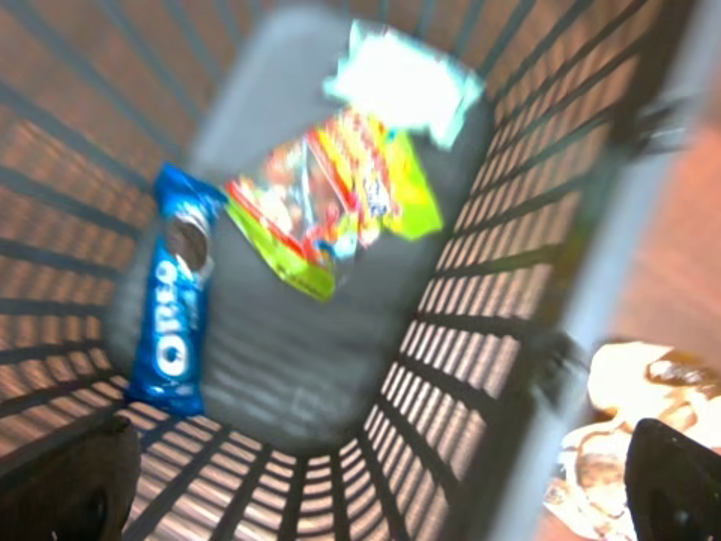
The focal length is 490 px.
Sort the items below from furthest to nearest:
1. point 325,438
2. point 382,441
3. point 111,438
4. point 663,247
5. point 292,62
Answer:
point 663,247, point 292,62, point 325,438, point 382,441, point 111,438

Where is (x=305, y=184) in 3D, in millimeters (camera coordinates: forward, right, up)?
(396, -44, 70)

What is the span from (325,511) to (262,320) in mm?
167

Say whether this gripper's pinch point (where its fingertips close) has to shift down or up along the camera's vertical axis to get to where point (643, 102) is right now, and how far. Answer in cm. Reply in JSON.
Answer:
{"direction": "up", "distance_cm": 10.1}

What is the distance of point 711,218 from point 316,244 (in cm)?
39.5

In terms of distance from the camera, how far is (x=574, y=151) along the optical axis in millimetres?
236

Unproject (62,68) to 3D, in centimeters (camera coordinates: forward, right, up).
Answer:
(26.3, -15.9, 10.8)

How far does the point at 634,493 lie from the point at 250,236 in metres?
0.357

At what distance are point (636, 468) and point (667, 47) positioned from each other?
0.586 ft

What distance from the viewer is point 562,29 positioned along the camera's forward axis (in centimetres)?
31.5

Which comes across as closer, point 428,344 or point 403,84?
point 428,344

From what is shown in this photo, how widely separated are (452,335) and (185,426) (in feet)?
0.692

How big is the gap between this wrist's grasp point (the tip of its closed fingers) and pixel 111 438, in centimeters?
4.7

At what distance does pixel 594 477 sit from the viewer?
41.7 cm

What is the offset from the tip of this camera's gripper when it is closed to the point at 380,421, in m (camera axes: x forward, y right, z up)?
(0.254, 0.013, -0.074)

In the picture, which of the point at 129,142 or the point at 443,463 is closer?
the point at 443,463

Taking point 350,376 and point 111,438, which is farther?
point 350,376

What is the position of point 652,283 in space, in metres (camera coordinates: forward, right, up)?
(0.463, 0.284, -0.012)

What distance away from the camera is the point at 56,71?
0.261 meters

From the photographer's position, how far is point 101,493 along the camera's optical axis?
3.28 inches

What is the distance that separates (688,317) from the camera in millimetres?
461

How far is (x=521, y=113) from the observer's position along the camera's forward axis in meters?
0.362

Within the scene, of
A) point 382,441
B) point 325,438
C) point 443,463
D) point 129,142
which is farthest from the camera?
point 325,438

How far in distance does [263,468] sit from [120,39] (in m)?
0.294

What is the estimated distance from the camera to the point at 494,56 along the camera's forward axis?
388 mm

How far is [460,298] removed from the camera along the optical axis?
1.016 feet

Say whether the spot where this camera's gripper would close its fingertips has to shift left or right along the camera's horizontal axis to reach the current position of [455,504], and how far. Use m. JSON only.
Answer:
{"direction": "right", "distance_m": 0.035}
